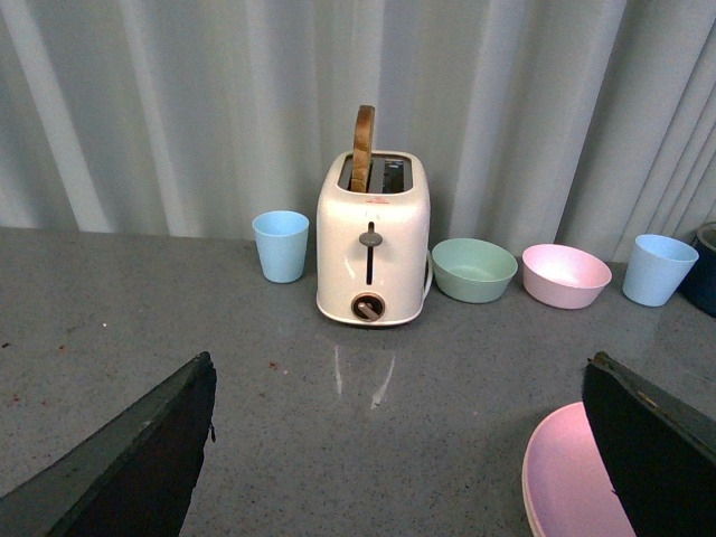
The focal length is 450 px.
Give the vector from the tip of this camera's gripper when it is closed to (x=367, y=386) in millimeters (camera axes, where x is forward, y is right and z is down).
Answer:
(374, 2, 97)

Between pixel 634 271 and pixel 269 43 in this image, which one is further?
pixel 634 271

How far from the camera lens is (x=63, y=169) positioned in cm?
69.6

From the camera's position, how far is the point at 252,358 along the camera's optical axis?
1.664 ft

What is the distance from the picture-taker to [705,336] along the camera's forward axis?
56.9 centimetres

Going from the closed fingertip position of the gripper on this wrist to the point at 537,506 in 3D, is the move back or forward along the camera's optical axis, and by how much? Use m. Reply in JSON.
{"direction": "forward", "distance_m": 0.245}

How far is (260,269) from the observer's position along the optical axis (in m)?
0.67

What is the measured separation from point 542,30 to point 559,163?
0.571ft

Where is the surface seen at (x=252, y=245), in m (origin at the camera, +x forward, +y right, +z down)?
(0.740, -0.174, -0.049)

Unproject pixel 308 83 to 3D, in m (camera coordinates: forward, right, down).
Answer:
(0.633, -0.070, -0.273)

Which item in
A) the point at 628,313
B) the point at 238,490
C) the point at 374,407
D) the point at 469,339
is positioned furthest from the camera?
the point at 628,313

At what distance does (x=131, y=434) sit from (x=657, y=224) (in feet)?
2.61

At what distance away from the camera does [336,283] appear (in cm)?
52.1

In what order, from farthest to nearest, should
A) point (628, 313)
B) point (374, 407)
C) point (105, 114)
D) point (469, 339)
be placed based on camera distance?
point (105, 114) → point (628, 313) → point (469, 339) → point (374, 407)

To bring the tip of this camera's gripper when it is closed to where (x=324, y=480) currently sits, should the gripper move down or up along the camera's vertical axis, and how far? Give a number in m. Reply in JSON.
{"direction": "down", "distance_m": 0.154}

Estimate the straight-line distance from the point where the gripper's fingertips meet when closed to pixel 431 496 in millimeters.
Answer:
318

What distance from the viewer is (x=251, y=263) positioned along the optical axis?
2.259 feet

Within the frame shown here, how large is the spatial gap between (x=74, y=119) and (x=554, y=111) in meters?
0.68

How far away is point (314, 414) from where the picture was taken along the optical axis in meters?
0.44

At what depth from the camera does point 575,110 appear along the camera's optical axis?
22.83 inches

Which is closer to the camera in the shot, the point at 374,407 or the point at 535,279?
the point at 374,407

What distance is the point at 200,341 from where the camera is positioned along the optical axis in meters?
0.53

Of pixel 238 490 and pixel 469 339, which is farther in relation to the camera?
pixel 469 339

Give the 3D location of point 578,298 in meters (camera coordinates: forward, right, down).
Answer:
(0.591, 0.294, 0.030)

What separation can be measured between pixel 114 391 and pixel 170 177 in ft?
1.15

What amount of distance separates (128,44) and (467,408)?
2.034 feet

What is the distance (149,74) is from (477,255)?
0.53 meters
